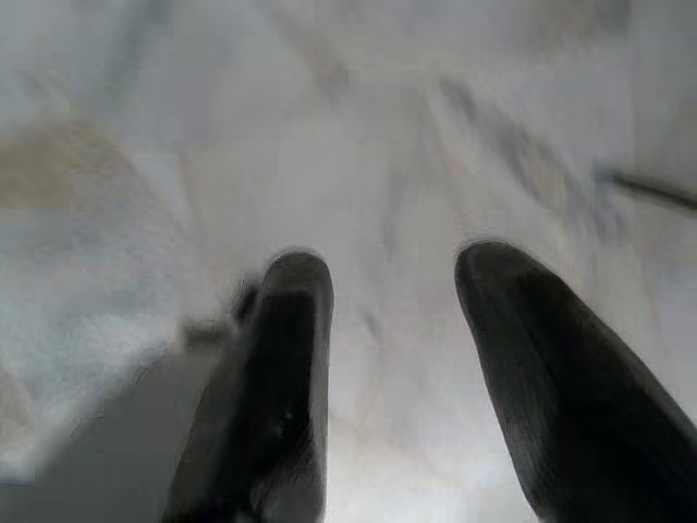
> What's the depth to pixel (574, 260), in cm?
about 69.2 centimetres
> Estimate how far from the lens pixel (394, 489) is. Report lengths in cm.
about 67.0 centimetres
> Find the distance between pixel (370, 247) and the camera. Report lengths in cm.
about 67.4 centimetres
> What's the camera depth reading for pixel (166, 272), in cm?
about 66.5 centimetres
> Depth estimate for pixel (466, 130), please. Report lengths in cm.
about 68.9 centimetres
